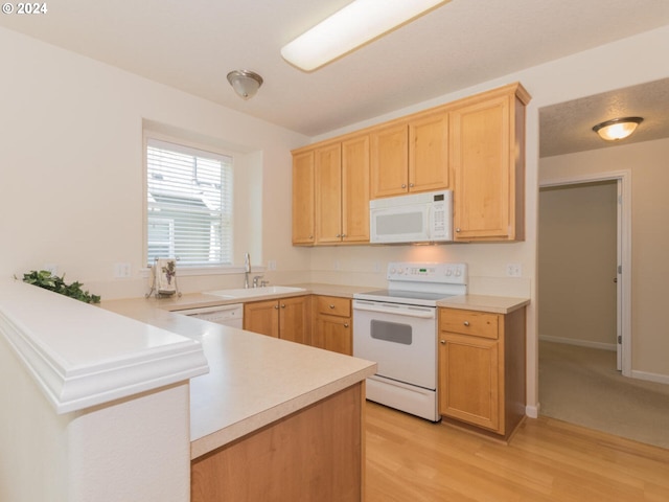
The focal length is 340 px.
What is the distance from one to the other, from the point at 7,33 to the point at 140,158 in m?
0.95

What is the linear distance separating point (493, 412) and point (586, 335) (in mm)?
3274

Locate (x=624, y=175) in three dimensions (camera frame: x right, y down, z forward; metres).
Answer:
(2.89, -0.75, 3.42)

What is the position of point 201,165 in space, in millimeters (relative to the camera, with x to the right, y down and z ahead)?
(-1264, -808, 3254)

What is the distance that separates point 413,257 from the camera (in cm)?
316

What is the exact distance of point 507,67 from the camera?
2502mm

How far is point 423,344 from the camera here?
242cm

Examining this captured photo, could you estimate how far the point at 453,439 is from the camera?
2.22 metres

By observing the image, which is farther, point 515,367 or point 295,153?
point 295,153

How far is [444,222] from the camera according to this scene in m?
2.57

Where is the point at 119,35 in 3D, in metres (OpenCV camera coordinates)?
(-1.32, -1.32, 2.10)

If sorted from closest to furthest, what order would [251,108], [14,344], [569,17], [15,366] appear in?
[14,344] < [15,366] < [569,17] < [251,108]

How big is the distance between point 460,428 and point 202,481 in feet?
7.12

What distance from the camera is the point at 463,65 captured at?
2.45m

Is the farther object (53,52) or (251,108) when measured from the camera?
(251,108)

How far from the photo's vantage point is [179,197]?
3.08 metres

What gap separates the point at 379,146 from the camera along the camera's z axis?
3021 mm

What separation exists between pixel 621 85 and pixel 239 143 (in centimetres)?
297

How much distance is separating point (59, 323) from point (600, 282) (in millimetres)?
5409

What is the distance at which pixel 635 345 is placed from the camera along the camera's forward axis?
337 cm

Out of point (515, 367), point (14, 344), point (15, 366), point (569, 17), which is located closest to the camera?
point (14, 344)

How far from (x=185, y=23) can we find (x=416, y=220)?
1.99 m

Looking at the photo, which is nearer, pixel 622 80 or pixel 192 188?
pixel 622 80
